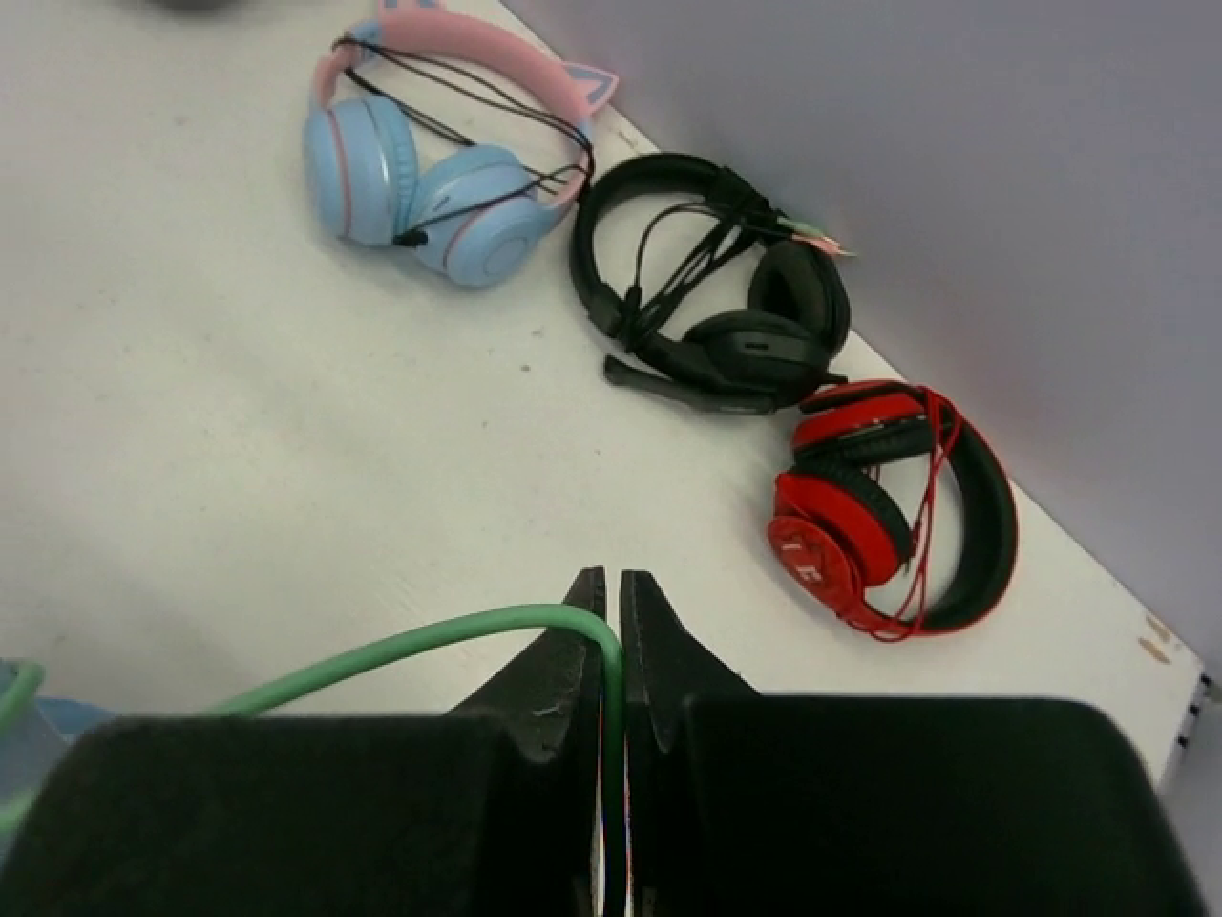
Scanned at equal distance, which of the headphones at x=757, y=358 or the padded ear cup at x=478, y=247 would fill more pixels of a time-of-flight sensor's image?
The headphones.
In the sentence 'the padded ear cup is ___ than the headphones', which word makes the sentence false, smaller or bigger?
Bigger.
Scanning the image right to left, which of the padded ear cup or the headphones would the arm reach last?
The padded ear cup.
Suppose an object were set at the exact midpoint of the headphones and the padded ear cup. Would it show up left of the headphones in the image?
Yes.
